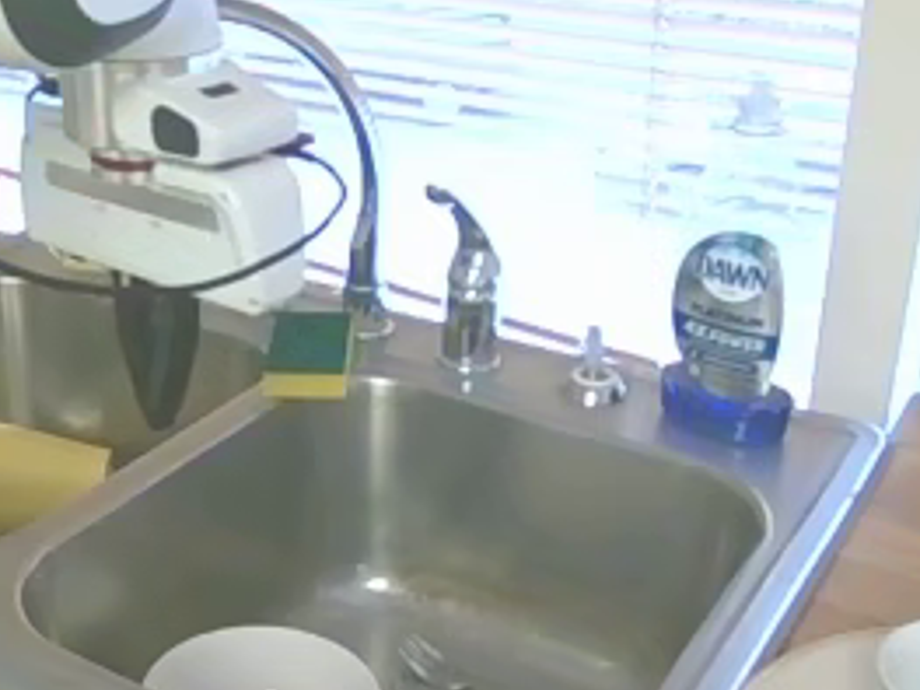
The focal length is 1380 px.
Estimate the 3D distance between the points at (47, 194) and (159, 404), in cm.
13.5
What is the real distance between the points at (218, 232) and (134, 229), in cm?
6.8
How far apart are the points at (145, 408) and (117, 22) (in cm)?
25.2
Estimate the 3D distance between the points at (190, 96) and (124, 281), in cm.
13.1
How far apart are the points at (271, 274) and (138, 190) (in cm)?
9.4
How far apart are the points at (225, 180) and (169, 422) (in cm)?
18.1
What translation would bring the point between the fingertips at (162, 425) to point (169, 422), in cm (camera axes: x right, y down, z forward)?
0.5, -0.2, -0.9
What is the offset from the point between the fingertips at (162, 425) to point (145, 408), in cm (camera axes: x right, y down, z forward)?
-0.9, -1.1, -1.1
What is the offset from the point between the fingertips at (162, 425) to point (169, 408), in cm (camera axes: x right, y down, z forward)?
0.6, -1.1, -1.4
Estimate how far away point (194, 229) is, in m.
0.700
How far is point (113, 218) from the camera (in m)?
0.744
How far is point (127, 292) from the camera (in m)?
0.768
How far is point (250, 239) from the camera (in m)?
0.673
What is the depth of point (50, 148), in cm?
76.5
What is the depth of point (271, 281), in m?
0.688
